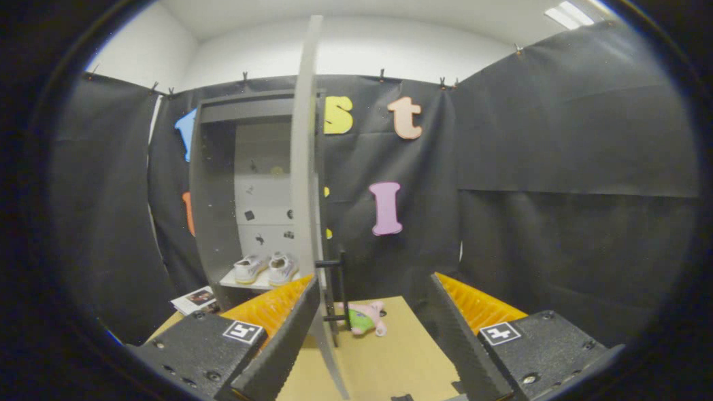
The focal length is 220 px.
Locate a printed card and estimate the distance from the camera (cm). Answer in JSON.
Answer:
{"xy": [196, 298], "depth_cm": 69.5}

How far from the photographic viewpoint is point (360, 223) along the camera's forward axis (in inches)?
43.56

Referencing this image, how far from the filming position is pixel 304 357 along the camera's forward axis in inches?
22.15

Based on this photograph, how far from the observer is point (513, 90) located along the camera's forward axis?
26.32 inches

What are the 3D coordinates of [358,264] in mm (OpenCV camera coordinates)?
(6, 384, 1131)

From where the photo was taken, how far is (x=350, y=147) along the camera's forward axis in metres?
1.072

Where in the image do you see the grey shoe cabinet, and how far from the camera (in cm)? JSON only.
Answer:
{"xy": [215, 217], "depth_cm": 62.0}

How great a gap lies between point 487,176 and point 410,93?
2.187 ft

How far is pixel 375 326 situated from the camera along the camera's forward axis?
0.687 m

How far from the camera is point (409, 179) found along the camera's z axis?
1119mm

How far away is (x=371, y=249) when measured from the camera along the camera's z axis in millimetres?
1132

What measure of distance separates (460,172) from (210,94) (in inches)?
60.10

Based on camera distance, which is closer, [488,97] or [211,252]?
[211,252]

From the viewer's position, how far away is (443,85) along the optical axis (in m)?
1.100

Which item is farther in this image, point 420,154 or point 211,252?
point 420,154

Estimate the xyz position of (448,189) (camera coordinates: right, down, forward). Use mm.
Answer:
(500, -66, 1148)

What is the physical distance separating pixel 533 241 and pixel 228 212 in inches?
48.01

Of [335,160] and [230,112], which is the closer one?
[230,112]

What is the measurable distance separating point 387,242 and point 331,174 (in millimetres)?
495

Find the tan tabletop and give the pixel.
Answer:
[392,366]
